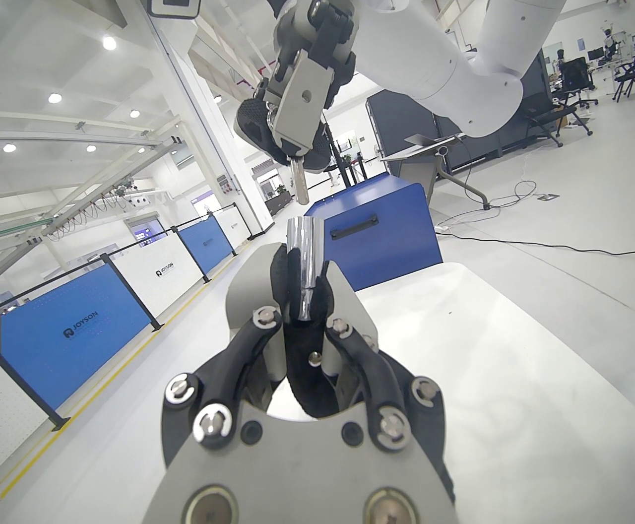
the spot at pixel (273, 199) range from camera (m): 7.87
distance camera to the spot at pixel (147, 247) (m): 3.56
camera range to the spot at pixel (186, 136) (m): 5.18
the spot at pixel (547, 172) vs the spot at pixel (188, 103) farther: spot at pixel (188, 103)
